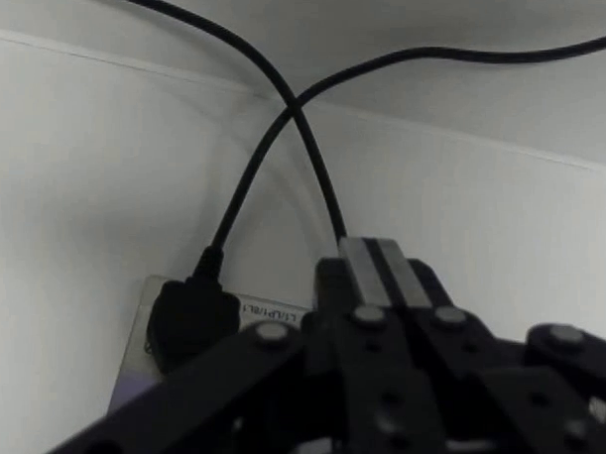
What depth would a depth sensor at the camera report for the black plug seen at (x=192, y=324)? 13.7 inches.
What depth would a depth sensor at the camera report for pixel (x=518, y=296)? 16.9 inches.
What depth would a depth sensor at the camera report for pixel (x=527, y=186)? 18.9 inches.
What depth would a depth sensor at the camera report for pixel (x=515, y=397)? 4.0 inches.
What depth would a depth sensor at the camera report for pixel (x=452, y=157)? 18.9 inches.
